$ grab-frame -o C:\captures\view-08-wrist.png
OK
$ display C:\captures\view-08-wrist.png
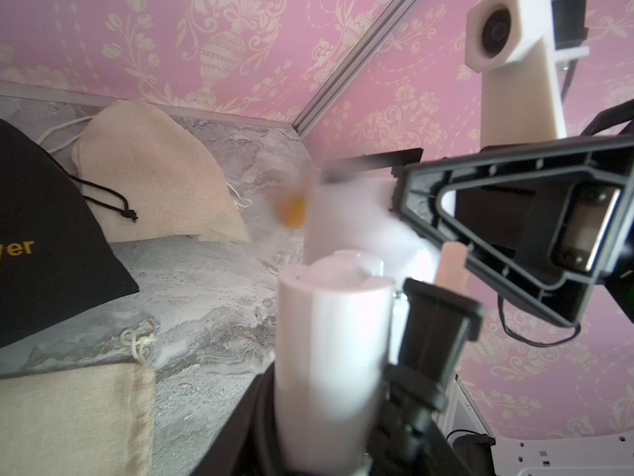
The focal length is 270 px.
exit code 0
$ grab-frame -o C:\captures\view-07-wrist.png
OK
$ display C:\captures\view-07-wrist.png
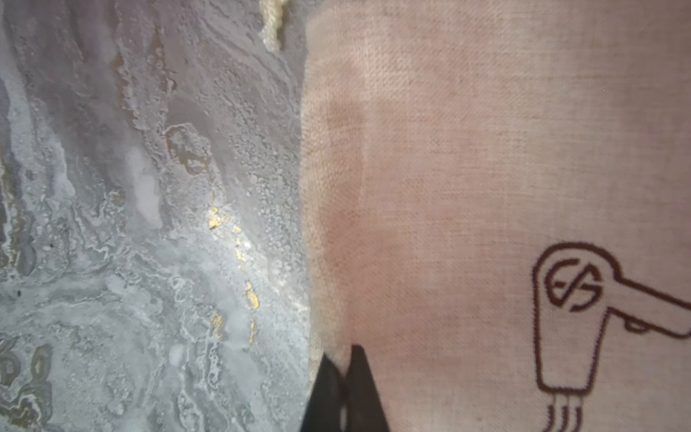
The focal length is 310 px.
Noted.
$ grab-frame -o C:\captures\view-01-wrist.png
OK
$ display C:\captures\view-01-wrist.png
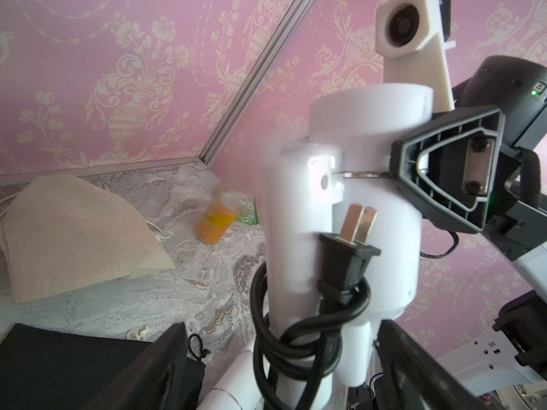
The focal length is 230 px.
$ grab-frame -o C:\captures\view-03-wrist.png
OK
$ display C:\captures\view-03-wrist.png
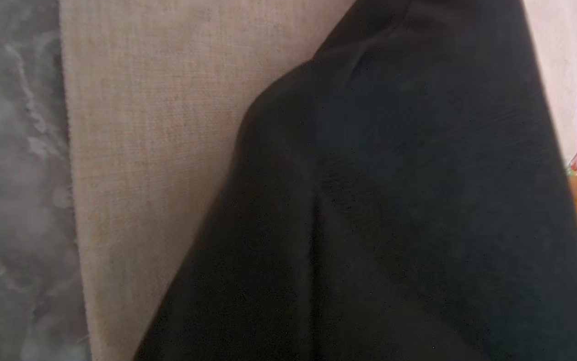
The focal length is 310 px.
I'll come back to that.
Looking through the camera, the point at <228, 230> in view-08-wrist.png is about 0.398 meters away.
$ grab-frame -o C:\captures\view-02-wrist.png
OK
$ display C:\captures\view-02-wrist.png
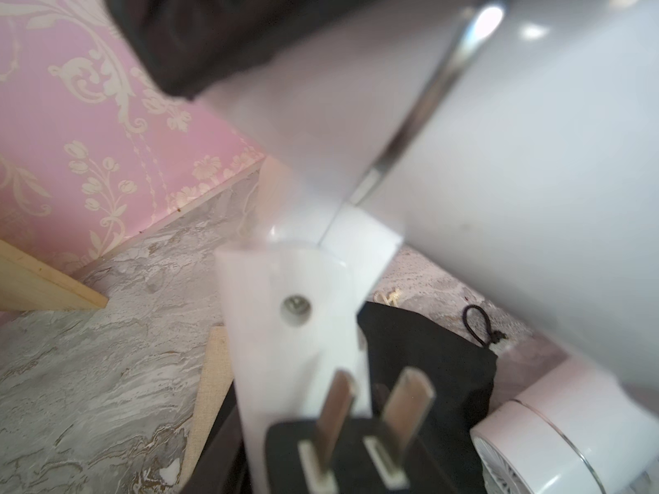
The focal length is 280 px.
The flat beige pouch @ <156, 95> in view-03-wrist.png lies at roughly 0.116 meters from the camera.
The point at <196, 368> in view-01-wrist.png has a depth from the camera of 0.365 meters.
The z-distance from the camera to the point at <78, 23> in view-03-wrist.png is 0.102 meters.
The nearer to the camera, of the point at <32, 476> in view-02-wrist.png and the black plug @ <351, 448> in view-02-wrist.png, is the black plug @ <351, 448> in view-02-wrist.png.
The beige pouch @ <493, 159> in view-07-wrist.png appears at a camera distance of 0.106 meters.
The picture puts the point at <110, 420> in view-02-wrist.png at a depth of 0.300 meters.
